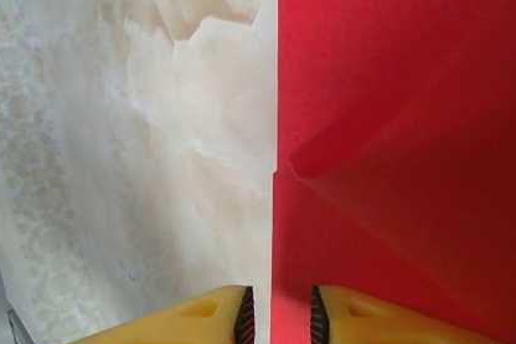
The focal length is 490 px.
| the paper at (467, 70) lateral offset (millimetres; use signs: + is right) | +23 |
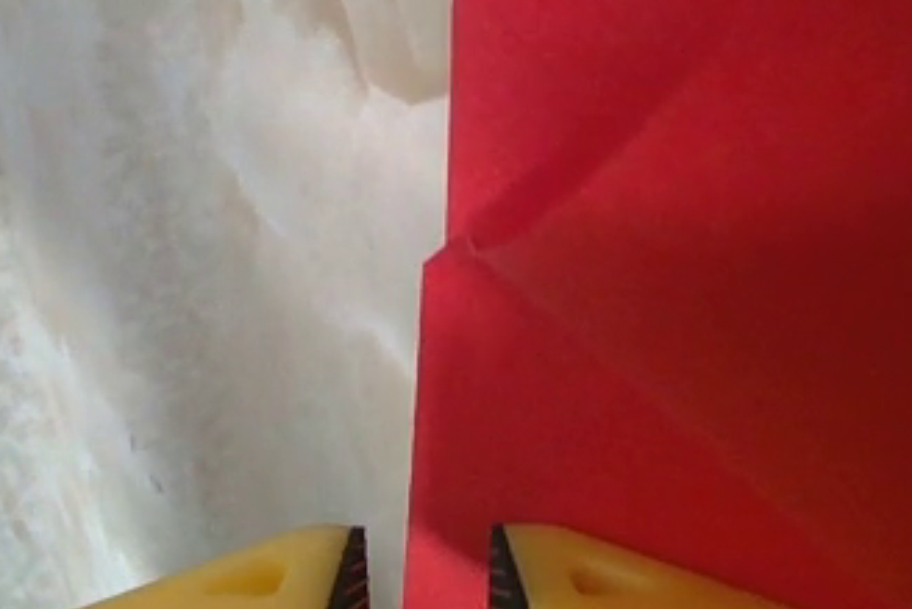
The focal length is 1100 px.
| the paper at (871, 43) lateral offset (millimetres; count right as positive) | +24 |
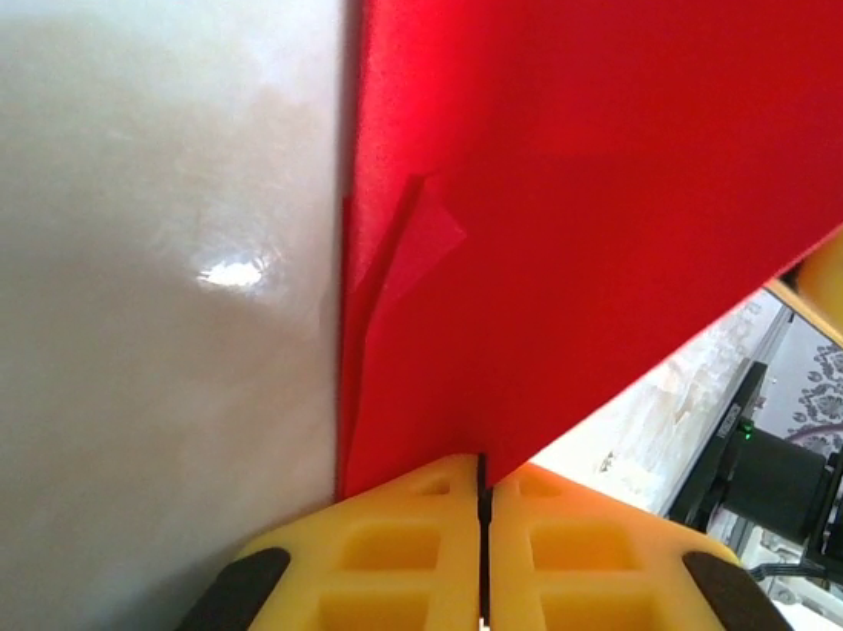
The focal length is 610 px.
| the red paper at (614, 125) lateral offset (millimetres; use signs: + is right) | +14 |
